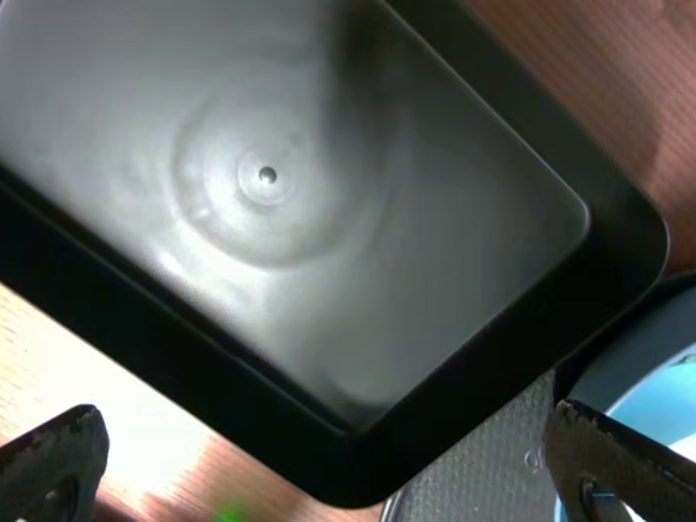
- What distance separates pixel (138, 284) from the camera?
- It's roughly 22.8 cm from the lens.
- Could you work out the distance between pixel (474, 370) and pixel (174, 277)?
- Close to 15.1 cm.
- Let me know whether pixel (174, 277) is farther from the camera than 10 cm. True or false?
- True.
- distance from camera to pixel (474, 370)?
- That's 22.5 cm.
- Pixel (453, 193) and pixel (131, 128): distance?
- 14.5 cm
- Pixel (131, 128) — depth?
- Depth: 20.3 cm.
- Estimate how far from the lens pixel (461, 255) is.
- 22.0 cm.
